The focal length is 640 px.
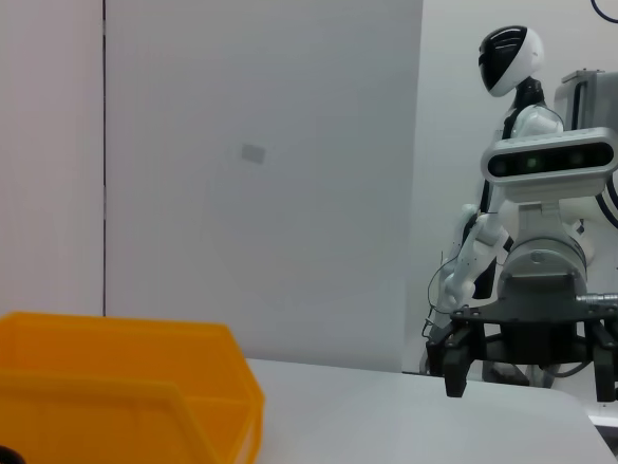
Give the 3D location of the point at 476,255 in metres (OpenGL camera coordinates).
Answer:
(0.479, -0.067, -1.849)

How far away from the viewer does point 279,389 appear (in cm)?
72.1

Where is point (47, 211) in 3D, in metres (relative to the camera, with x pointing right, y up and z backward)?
(-0.290, 0.022, -0.716)

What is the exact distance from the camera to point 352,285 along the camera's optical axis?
0.822m

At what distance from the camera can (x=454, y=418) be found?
0.657 metres

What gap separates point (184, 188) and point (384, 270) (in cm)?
27.9

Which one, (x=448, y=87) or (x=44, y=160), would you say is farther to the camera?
(x=448, y=87)

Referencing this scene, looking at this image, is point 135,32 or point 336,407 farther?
point 135,32

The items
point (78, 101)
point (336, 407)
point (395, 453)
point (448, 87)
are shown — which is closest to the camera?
point (395, 453)

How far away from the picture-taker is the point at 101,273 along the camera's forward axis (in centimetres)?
85.6

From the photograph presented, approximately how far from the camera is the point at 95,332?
0.530 metres

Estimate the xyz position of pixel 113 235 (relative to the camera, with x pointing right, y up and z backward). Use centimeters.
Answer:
(-25.9, -0.4, -85.4)

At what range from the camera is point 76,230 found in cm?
78.2

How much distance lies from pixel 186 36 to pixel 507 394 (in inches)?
22.70

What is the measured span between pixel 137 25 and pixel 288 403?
1.651ft

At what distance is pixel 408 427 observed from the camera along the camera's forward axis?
62.9 cm

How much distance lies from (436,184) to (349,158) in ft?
5.058

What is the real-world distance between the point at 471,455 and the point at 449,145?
1795 mm

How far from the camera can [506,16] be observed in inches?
97.68

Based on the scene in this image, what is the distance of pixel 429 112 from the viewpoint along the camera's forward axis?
90.10 inches

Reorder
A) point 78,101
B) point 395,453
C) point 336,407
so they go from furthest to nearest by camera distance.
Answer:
point 78,101, point 336,407, point 395,453

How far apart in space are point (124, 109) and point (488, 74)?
57.29 inches

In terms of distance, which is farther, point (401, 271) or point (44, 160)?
point (401, 271)
